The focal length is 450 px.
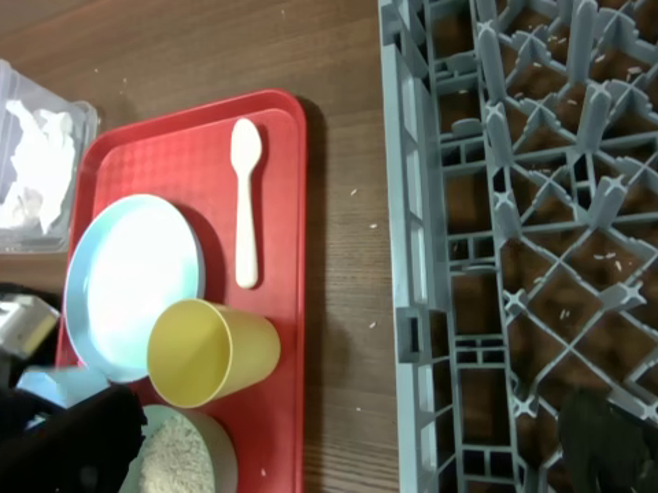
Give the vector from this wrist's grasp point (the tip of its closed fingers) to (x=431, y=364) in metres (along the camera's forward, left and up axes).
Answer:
(0.176, -0.059, -0.038)

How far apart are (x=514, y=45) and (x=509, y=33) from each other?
2.4 cm

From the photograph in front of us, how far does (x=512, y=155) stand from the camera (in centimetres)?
29.7

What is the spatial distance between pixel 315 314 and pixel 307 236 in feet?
0.22

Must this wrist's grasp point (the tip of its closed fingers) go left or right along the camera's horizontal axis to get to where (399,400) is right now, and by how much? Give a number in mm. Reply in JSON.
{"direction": "right", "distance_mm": 33}

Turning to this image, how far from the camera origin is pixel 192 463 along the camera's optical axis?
377 mm

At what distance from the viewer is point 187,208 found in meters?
0.45

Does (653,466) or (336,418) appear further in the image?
(336,418)

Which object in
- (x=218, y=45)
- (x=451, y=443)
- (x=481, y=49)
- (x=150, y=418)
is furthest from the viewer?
(x=218, y=45)

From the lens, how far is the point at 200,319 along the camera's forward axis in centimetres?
35.0

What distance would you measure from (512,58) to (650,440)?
1.063ft

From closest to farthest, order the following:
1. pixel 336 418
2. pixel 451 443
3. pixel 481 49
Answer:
pixel 481 49 < pixel 451 443 < pixel 336 418

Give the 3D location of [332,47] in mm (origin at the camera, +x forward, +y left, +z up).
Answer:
(410, -4, 185)

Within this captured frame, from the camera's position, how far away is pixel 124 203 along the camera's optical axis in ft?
1.54

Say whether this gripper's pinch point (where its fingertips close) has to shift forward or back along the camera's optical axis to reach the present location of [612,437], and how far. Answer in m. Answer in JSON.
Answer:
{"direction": "back", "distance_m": 0.020}

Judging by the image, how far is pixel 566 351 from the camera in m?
0.27

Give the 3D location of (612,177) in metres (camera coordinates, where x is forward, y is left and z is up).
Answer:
(0.282, -0.186, 0.045)

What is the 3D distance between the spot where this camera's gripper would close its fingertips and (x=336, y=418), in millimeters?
272

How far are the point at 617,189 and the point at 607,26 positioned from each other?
142 millimetres

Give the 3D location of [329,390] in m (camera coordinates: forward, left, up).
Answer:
(0.354, -0.001, -0.115)

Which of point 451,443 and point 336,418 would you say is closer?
point 451,443

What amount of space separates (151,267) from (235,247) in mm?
104

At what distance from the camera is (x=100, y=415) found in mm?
82

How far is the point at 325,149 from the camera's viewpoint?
1.295 ft

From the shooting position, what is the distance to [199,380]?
1.084 ft

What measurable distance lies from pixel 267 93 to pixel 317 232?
141 mm

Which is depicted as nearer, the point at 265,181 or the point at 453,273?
the point at 453,273
